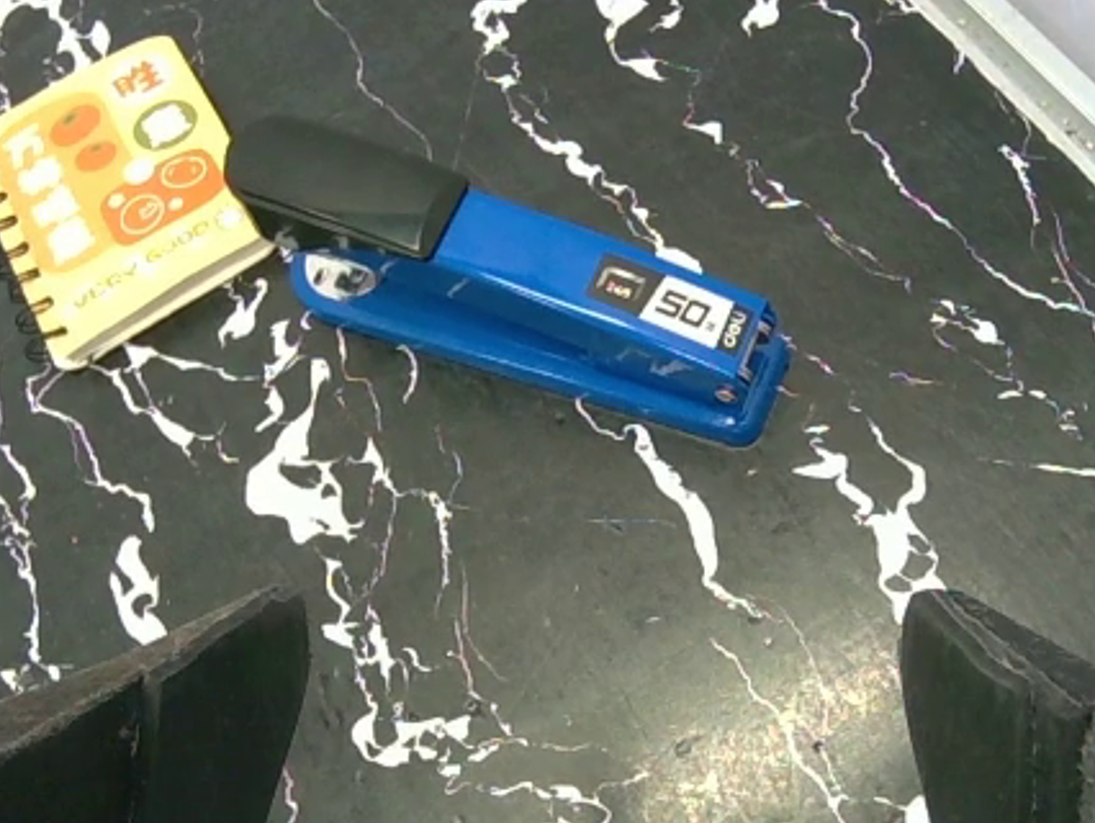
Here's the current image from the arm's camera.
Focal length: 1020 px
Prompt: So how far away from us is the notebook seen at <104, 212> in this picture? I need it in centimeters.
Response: approximately 31.8 cm

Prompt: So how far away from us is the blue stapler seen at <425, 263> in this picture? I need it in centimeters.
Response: approximately 24.8 cm

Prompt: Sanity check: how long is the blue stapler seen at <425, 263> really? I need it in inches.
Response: approximately 5.7 in

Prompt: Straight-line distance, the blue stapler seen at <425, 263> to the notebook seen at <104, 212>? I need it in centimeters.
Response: approximately 14.2 cm

